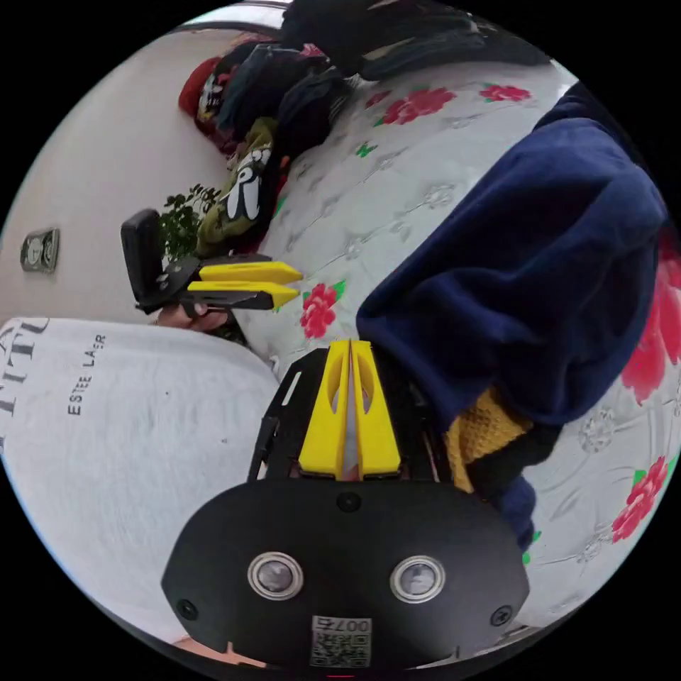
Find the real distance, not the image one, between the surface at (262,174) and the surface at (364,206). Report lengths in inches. 17.2 in.
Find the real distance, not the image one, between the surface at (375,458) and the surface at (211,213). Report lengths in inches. 26.5 in.
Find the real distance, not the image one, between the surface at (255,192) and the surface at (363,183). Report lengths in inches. 14.7 in.
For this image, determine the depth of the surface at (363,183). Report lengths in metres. 0.242 m.
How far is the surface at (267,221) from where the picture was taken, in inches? 19.4 in.
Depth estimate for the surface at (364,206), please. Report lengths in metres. 0.235 m.
